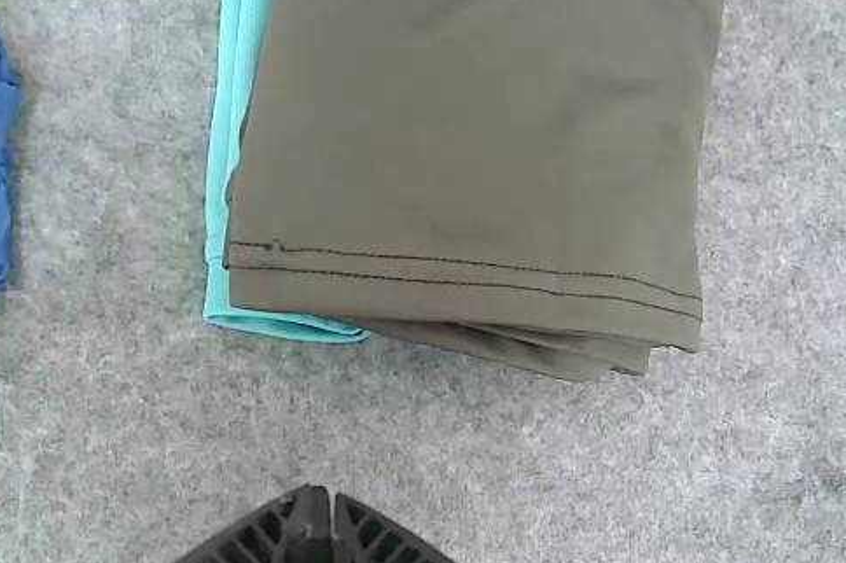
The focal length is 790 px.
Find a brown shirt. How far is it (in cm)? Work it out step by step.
Location: (476, 123)
Endpoints: (211, 138), (697, 175)
Apparent size = sqrt((697 - 211)^2 + (175 - 138)^2) = 487 px
Physical size: about 16.0 cm
Distance from the camera = focal length * physical size / apparent size = 790 * 16.0 / 487 = 26.0 cm
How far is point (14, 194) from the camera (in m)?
0.247
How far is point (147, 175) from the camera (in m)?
0.257
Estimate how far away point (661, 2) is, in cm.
25.8
